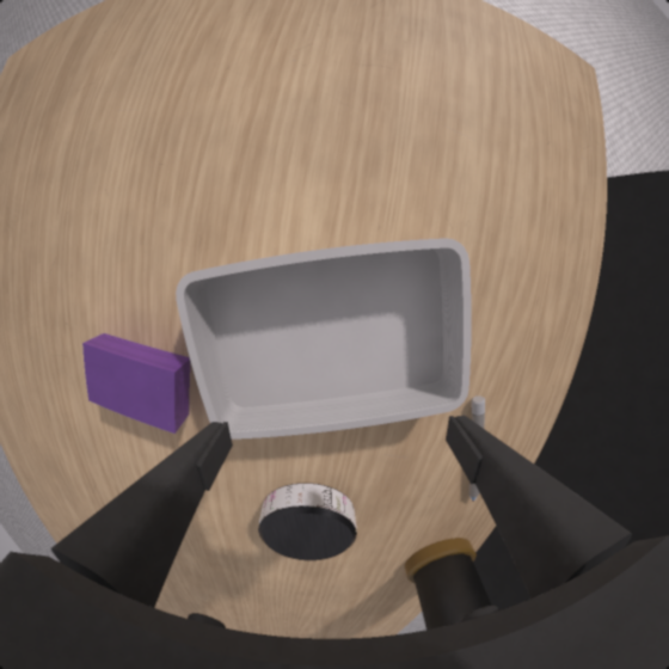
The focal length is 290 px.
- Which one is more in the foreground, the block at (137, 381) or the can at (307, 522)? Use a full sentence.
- In the depth comparison of the block at (137, 381) and the can at (307, 522), the closer one is the block.
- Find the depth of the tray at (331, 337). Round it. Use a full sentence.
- The tray at (331, 337) sits 19 cm from the camera.
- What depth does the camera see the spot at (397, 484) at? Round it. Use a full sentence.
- The camera is separated from the spot at (397, 484) by 23 cm.
